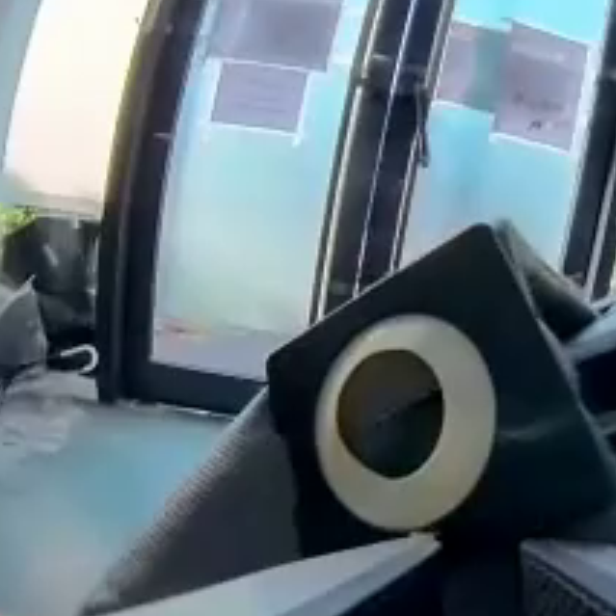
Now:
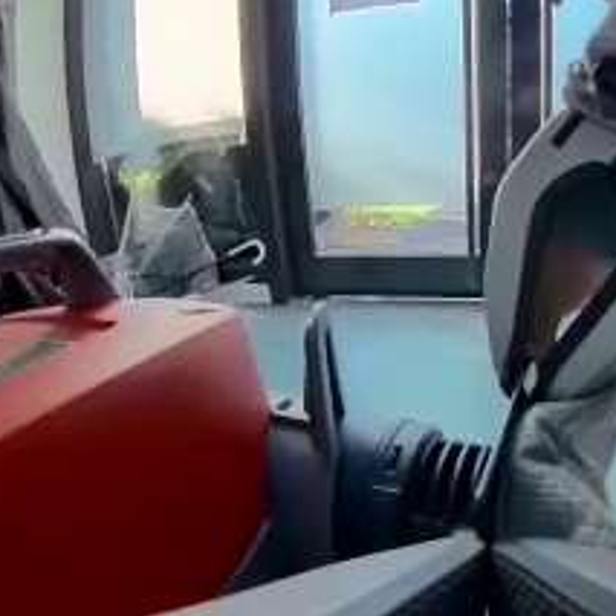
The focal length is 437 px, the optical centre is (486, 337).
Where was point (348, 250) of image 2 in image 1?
[184, 360]
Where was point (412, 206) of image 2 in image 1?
[255, 328]
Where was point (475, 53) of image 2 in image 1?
[339, 197]
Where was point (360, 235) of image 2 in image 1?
[198, 347]
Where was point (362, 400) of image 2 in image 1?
hidden
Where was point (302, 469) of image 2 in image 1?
moved
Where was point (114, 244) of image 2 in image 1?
out of view
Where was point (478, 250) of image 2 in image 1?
hidden
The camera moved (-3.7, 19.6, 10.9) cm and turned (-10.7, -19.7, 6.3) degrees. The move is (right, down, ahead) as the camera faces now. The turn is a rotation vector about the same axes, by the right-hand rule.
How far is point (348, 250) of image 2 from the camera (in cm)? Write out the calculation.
Same point in image 1: (184, 360)
Lens distortion: too large to triangulate
Depth ≈ 150.3 cm
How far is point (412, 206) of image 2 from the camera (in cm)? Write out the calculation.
Same point in image 1: (255, 328)
Lens distortion: too large to triangulate
Depth ≈ 140.8 cm
